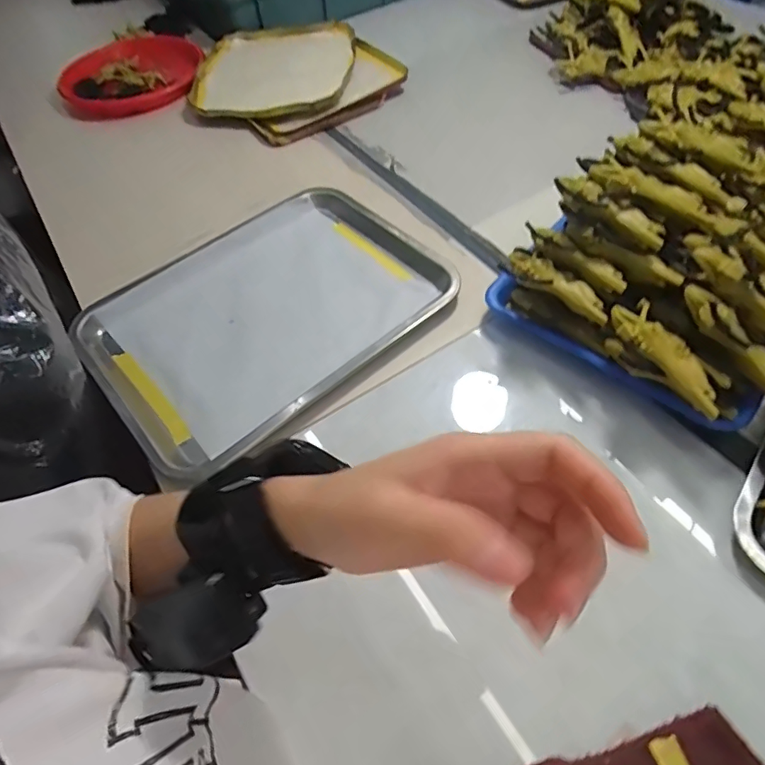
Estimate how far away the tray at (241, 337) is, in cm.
53.8
